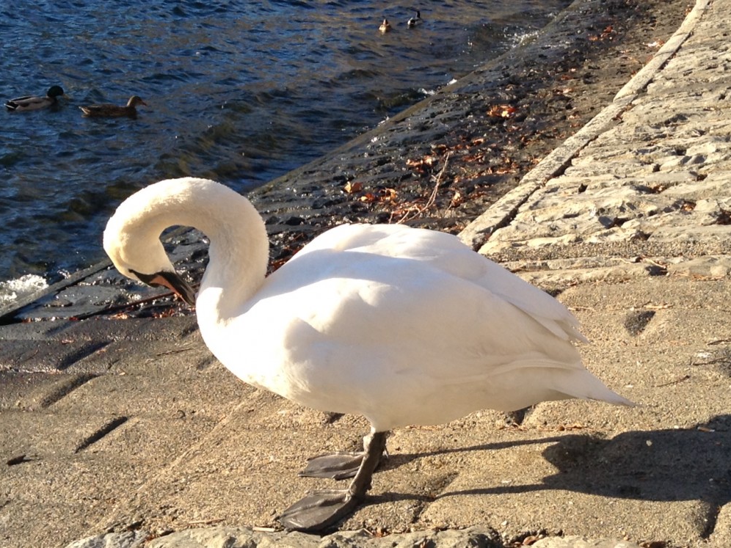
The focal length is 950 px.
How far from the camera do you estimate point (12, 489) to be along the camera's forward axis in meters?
3.84

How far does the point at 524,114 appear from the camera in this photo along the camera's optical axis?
1077 centimetres

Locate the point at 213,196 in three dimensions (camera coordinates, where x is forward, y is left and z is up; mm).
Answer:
(3510, 562, 285)

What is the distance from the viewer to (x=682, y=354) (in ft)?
12.2

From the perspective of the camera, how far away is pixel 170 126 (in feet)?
40.7

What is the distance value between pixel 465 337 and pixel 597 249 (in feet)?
7.22

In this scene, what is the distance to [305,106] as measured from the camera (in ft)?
44.2

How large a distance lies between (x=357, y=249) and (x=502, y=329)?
1.89ft

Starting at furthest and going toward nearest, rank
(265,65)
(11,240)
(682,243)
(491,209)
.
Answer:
(265,65)
(11,240)
(491,209)
(682,243)

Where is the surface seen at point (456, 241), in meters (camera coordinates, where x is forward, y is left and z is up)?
(3.41, -0.33, 0.12)

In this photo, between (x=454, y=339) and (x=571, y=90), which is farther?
(x=571, y=90)

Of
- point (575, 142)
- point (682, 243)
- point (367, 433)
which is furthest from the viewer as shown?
point (575, 142)

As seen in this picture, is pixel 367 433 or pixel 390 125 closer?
pixel 367 433

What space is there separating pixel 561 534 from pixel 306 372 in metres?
0.92

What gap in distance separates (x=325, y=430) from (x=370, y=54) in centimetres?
1343

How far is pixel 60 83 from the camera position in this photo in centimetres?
1424

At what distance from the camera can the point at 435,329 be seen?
3.03m

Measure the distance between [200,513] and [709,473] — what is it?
168cm

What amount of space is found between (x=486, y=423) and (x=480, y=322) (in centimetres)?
70

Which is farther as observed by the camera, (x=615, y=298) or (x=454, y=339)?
(x=615, y=298)

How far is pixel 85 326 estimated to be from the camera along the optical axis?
245 inches

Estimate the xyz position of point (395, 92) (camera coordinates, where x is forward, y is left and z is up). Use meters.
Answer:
(14.35, -0.45, 2.75)

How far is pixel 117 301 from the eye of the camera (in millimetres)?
6848
